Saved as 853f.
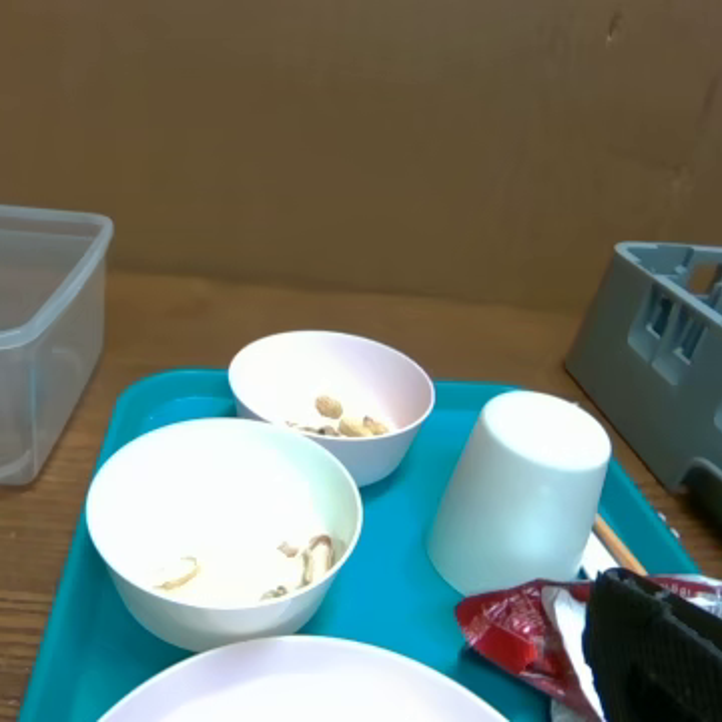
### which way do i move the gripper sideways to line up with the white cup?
right

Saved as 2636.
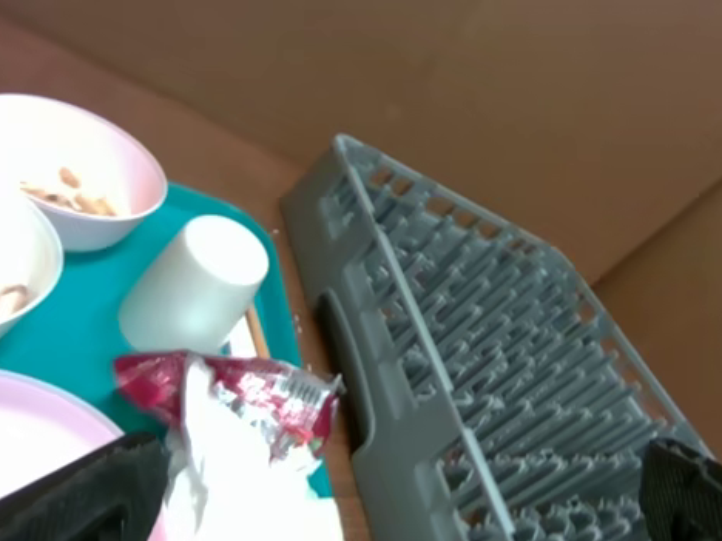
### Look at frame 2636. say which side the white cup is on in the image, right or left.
left

